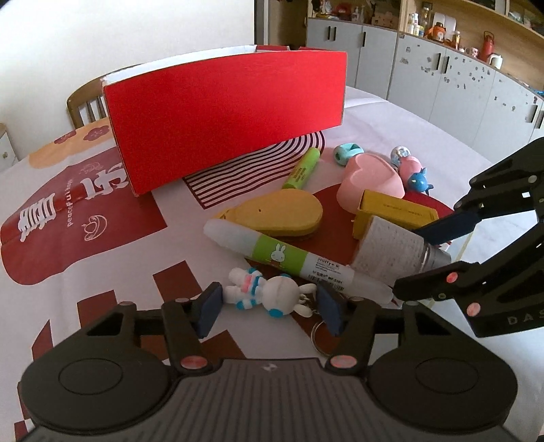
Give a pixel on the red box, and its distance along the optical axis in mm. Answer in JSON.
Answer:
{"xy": [224, 112], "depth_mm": 216}

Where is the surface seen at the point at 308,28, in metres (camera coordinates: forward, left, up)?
(1.960, -0.398, 1.981)

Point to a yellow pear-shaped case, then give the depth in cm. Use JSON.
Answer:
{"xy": [282, 214], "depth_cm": 19.8}

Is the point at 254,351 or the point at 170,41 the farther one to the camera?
the point at 170,41

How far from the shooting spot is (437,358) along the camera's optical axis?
0.167 ft

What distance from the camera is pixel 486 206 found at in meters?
0.122

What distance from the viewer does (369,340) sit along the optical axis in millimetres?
69

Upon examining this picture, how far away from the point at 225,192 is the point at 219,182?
19 millimetres

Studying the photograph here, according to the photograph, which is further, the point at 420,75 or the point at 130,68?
the point at 420,75

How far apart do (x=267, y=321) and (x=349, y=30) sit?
2.444 metres

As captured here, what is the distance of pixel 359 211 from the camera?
0.604ft

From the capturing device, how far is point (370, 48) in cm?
162.9

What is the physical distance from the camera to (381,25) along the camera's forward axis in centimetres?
152.6

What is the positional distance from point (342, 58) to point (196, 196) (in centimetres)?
23.7

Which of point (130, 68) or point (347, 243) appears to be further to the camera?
point (130, 68)

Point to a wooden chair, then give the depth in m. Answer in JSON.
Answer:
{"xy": [82, 102], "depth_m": 0.717}

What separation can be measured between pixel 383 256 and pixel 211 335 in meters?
0.118

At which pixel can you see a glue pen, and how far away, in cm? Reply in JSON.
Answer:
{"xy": [289, 255], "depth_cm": 16.4}

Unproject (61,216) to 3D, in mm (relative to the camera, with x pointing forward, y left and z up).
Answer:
(209, 225, 11)

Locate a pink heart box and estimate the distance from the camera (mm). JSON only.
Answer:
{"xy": [371, 184], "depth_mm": 210}

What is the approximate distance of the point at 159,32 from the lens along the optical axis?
0.793 m

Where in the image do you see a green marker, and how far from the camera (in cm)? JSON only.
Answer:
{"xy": [303, 168], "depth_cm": 24.5}

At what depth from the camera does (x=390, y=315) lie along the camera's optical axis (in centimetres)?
8.9
